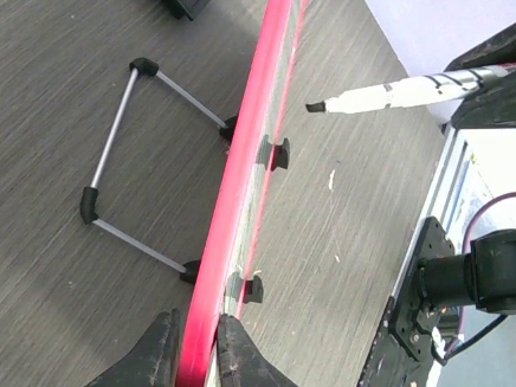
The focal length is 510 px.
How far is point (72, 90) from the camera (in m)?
0.380
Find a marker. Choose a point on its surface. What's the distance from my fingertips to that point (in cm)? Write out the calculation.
Where the fingertips would meet: at (193, 324), depth ≈ 14.9 cm
Marker: at (433, 88), depth ≈ 17.6 cm
Ahead = object depth − fingertip depth = 17.6 − 14.9 = 2.7 cm
Right of the fingertips ≈ 8.3 cm
Down from the fingertips ≈ -7.8 cm
Total distance = √(ahead² + right² + down²) = √(2.7² + 8.3² + (-7.8)²) = 11.7 cm
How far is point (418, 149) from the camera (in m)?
0.716
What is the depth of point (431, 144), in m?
0.744
